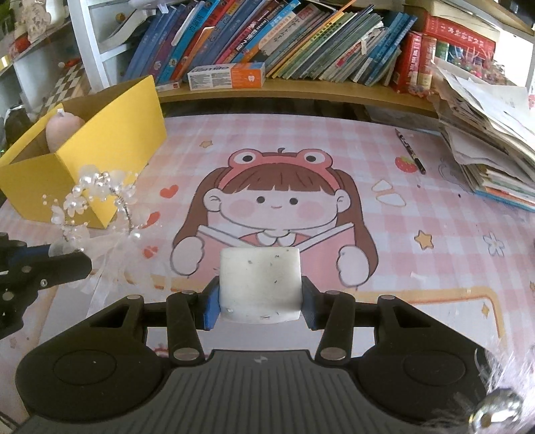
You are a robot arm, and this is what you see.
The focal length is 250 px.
What does the white speckled block at (259,279) measure across? No need to be exact. Say it as you would aloud.
Four centimetres
hey which is further back, the white speckled block at (259,279) or the yellow box at (123,131)
The yellow box
distance camera the pen at (402,139)
No need to be exact. Say it as you would aloud.
Thirty-six centimetres
